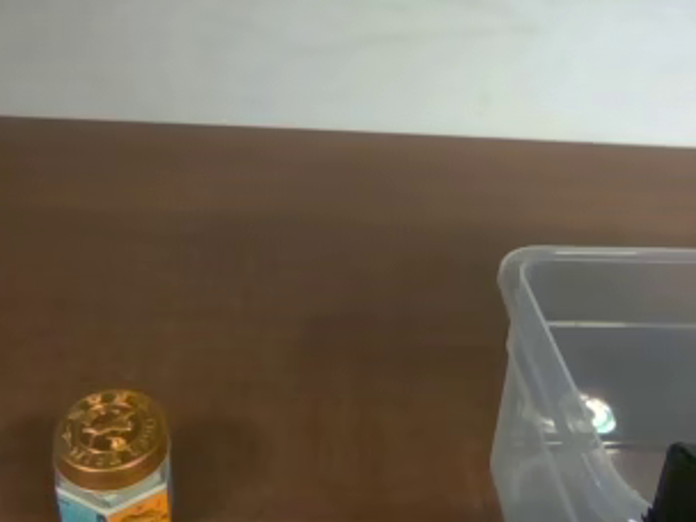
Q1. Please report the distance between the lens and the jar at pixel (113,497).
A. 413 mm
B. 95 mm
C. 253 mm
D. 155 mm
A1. C. 253 mm

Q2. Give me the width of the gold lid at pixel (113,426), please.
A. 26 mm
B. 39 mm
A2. B. 39 mm

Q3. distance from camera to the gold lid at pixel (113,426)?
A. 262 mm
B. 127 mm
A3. A. 262 mm

